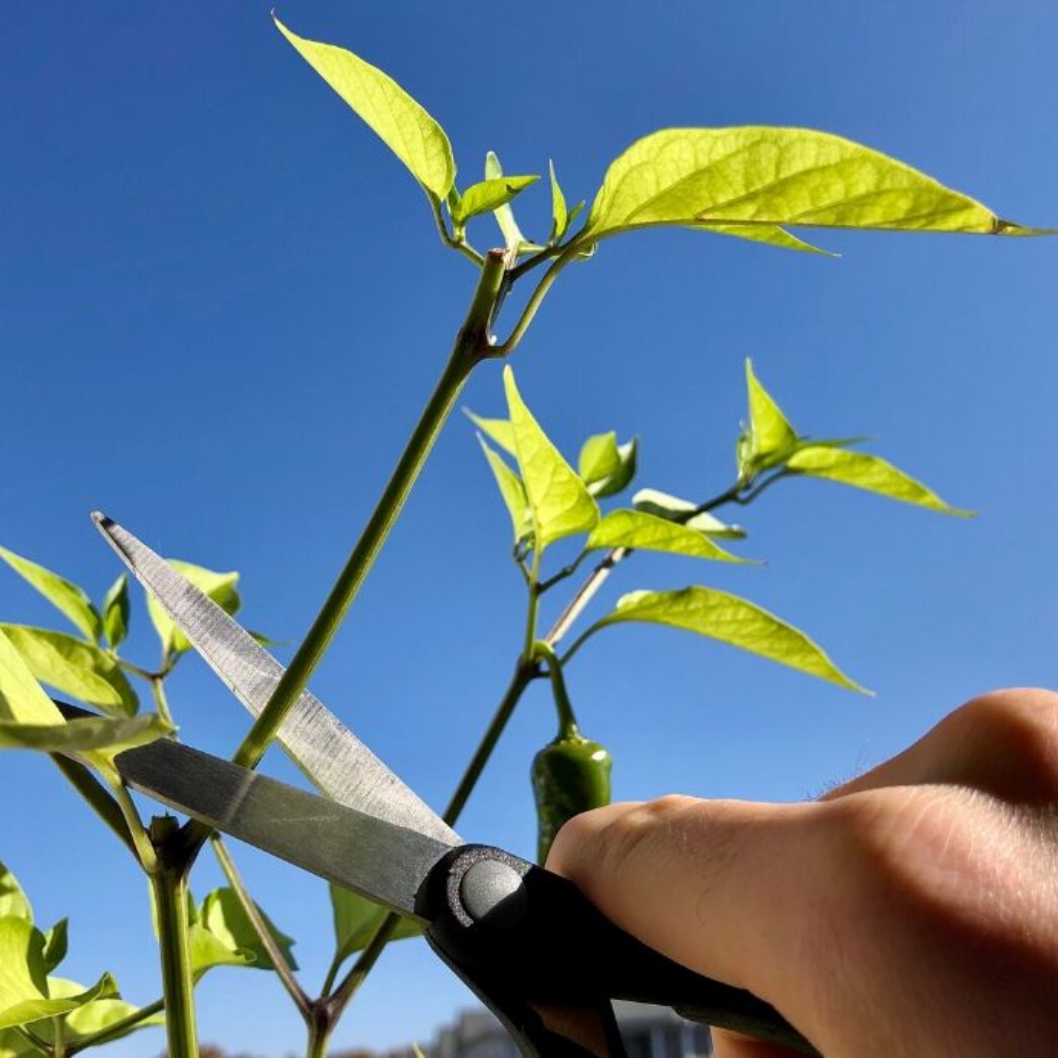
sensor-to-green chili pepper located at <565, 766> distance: 15.0 inches
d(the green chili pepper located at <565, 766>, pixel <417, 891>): 3.1 inches
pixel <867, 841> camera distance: 9.3 inches
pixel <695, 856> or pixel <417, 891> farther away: pixel <417, 891>
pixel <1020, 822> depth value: 9.6 inches
